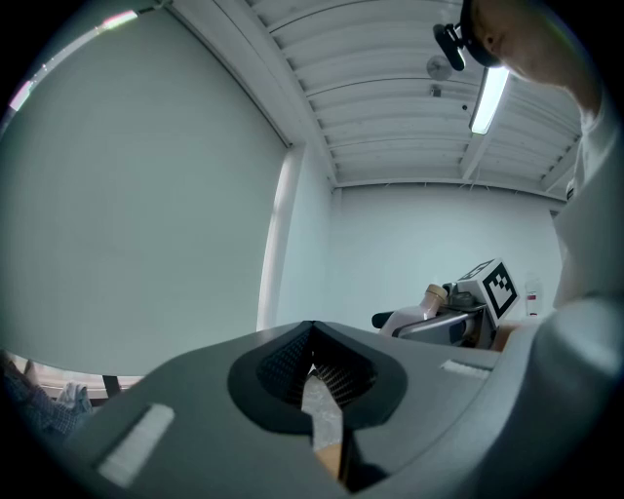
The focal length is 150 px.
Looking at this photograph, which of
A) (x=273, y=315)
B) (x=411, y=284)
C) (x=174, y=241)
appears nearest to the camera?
(x=174, y=241)

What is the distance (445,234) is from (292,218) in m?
1.963

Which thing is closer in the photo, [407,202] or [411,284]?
[411,284]

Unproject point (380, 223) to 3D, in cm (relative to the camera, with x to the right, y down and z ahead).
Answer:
(95.6, -34.7, 191.1)

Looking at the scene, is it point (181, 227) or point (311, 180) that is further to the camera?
point (311, 180)

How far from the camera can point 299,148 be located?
1.380 m

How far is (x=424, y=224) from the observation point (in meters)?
1.686

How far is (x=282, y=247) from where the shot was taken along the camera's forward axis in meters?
1.095

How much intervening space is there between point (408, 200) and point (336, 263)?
1.392 meters

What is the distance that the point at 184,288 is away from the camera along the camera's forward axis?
1.878 feet

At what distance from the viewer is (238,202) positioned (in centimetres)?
88.0

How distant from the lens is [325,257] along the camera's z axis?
186.8cm

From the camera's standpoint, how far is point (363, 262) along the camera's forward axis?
6.091 ft

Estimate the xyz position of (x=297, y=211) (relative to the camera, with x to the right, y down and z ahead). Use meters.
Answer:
(-0.118, -0.324, 1.235)

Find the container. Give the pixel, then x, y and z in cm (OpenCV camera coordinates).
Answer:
(434, 292), at (16.6, 6.0, 16.0)

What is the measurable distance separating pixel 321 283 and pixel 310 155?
1.485 meters

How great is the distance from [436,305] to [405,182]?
2.432 metres

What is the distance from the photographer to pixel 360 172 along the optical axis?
2.049 metres
